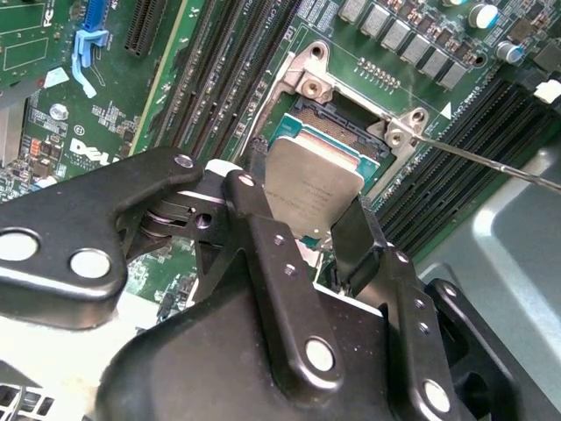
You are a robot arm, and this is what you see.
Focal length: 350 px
- camera depth of the surface at (x=507, y=201): 181mm
- the surface at (x=290, y=198) depth from viewpoint: 154mm
- point-to-point distance the surface at (x=325, y=343)–the surface at (x=470, y=93): 141mm
- shallower of the surface at (x=164, y=338) and the surface at (x=514, y=125): the surface at (x=164, y=338)
- camera range to the surface at (x=325, y=343): 65mm
